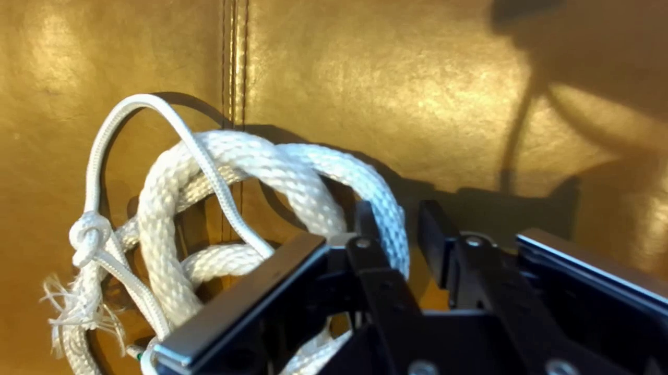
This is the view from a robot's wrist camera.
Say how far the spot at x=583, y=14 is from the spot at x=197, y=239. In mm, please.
214 millimetres
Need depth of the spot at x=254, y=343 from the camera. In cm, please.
9.3 centimetres
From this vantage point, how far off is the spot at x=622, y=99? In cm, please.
15.1 centimetres
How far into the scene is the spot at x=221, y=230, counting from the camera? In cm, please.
21.6 centimetres
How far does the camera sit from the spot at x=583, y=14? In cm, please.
14.7 centimetres
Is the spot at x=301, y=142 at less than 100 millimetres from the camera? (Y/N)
N
